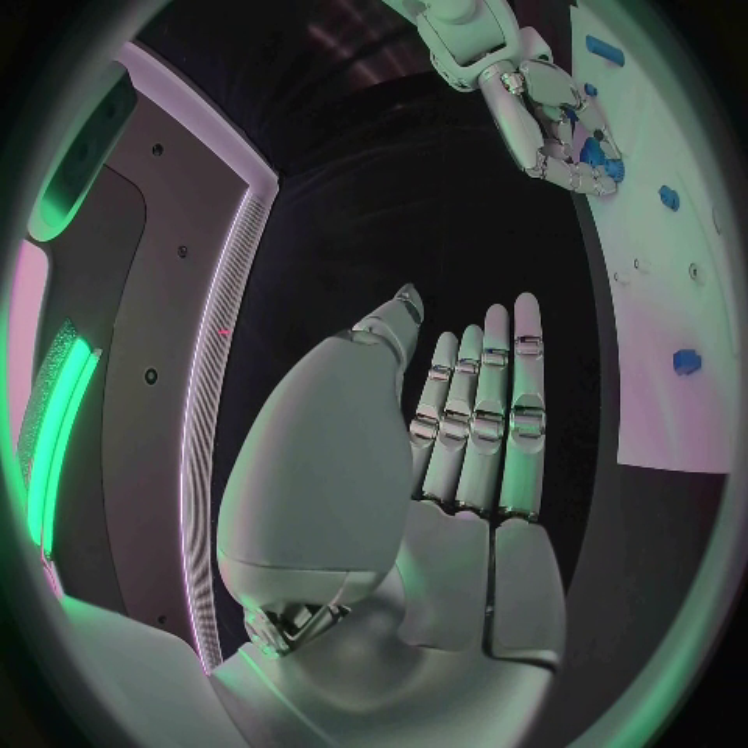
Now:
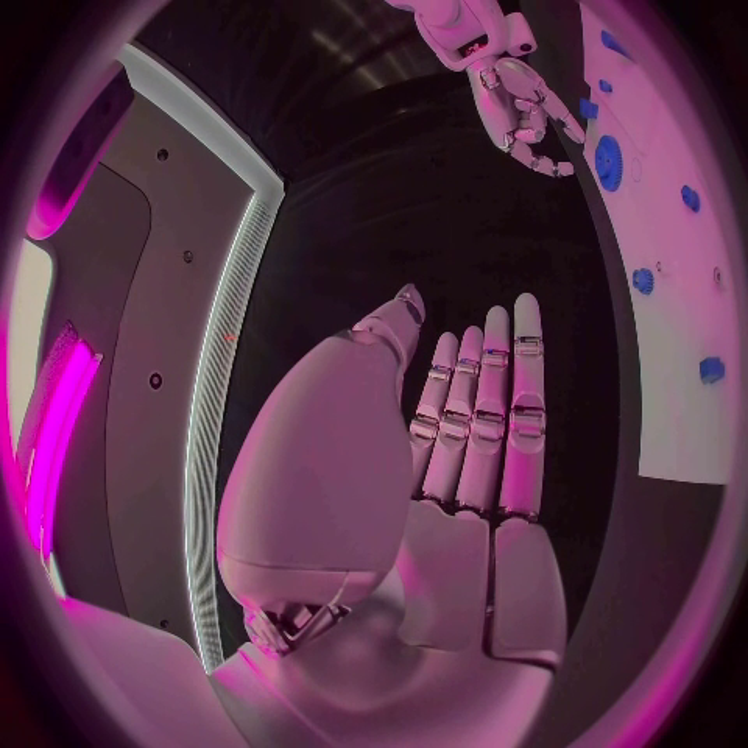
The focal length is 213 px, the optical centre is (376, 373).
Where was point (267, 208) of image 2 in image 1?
[261, 202]
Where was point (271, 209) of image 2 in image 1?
[266, 204]
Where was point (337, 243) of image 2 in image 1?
[331, 239]
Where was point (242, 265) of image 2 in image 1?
[236, 260]
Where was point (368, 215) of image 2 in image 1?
[362, 211]
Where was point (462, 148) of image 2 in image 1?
[456, 145]
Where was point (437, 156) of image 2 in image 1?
[431, 153]
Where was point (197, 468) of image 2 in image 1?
[192, 464]
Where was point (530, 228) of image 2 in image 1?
[523, 225]
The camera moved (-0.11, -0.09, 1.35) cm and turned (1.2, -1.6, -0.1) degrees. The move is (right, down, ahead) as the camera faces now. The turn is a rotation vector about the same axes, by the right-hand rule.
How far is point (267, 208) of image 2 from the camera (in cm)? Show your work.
Match in image 1: (261, 202)
Lens distortion: too large to triangulate
Estimated depth ≈ 133.8 cm
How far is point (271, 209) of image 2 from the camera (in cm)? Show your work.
Match in image 1: (266, 204)
Lens distortion: too large to triangulate
Estimated depth ≈ 135.9 cm
